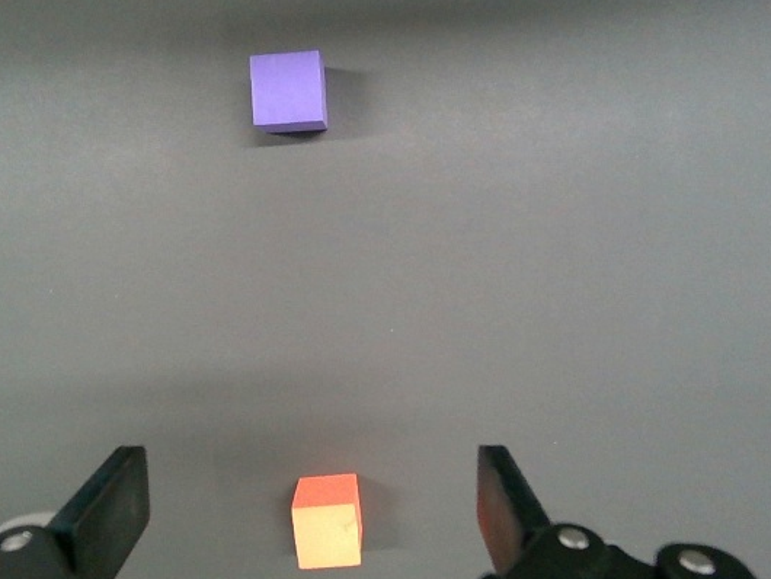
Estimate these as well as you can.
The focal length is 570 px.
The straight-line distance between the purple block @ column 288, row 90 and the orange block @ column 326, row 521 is 0.396 meters.
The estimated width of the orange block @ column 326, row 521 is 0.065 meters.
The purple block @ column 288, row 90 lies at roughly 0.488 meters from the camera.
